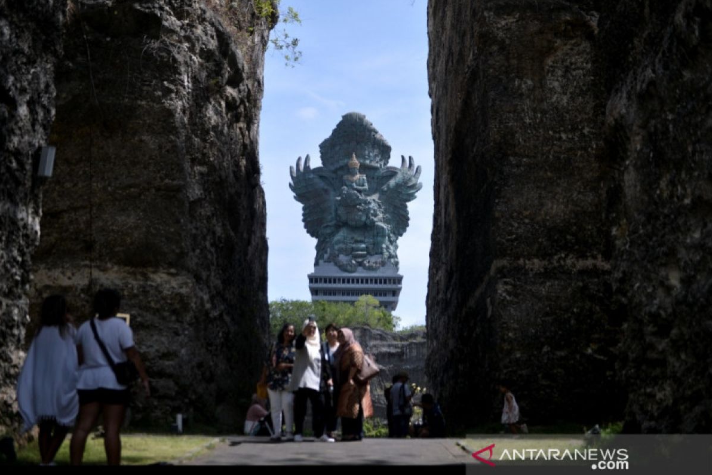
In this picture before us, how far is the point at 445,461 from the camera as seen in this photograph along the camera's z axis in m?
8.52

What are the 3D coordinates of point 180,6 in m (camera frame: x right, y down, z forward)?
(-2.75, -3.61, 15.45)

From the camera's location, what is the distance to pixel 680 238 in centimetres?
738

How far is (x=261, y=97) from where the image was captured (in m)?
22.2

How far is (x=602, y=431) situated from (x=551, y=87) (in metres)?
6.82

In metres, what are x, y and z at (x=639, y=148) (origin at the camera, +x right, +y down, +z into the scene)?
(2.39, -0.75, 8.31)

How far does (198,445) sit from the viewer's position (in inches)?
391

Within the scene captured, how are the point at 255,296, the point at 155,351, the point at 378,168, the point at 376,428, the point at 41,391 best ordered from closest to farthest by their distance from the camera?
the point at 41,391, the point at 155,351, the point at 255,296, the point at 376,428, the point at 378,168

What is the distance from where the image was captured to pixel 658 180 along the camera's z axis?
7.85 m

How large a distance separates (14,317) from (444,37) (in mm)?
14746

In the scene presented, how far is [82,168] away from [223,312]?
378 cm

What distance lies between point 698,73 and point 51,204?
388 inches

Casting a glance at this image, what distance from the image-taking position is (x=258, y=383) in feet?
40.8

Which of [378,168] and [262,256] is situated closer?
[262,256]

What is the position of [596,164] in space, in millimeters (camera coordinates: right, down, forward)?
(3628, -1109, 14902)

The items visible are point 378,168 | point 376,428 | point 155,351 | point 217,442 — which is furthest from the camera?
point 378,168

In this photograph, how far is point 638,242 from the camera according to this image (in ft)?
27.1

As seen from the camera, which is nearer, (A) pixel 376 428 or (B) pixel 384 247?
(A) pixel 376 428

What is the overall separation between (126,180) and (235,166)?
3893 millimetres

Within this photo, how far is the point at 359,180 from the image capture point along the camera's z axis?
74.9m

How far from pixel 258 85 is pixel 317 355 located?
35.0 feet

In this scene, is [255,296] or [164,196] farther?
[255,296]

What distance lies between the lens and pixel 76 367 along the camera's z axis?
7507 millimetres
